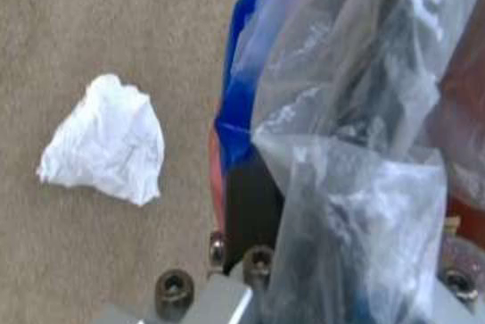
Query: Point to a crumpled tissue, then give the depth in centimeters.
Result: <105, 140>, 39.6 centimetres
